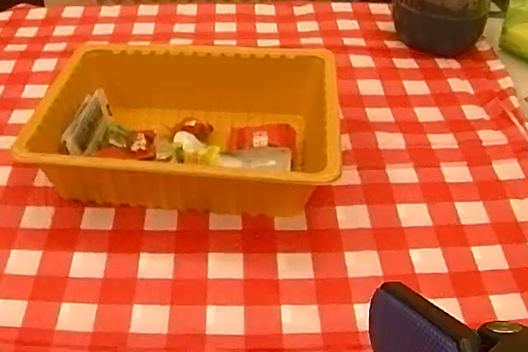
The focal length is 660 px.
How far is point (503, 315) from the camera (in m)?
0.450
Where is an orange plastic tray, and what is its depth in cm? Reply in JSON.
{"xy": [153, 88], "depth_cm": 70.7}
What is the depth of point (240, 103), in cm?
69.4
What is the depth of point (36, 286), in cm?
50.8
